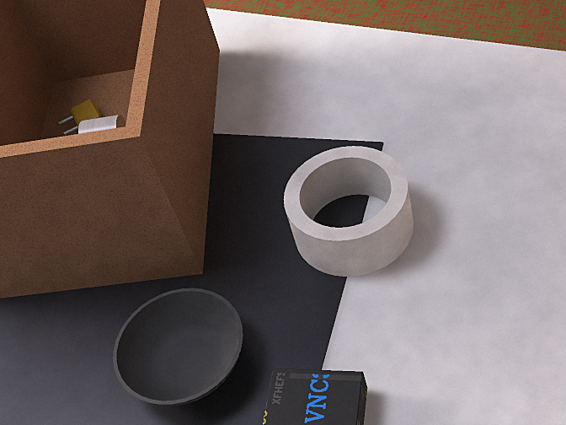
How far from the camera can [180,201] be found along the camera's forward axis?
0.749 m

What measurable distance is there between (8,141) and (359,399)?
0.435 metres

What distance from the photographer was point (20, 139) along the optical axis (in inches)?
35.36

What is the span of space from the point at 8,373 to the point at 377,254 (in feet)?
1.062

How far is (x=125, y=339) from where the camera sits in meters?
0.727

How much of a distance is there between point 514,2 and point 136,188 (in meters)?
1.379

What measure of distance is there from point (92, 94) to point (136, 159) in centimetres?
32.1

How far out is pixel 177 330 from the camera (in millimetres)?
748

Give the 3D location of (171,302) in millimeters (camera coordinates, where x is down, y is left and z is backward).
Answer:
(73, 91, -745)

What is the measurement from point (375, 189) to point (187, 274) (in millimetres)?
179

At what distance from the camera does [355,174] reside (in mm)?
790

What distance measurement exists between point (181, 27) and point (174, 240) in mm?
205

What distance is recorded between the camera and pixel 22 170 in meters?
0.691

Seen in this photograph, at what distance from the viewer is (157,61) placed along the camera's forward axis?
0.736m

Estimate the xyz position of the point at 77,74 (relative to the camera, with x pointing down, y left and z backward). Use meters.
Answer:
(-0.151, 0.224, -0.994)

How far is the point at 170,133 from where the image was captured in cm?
74.5

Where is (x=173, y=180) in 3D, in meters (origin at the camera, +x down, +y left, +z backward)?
(-0.025, 0.088, -0.734)

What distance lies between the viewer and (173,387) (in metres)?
0.716
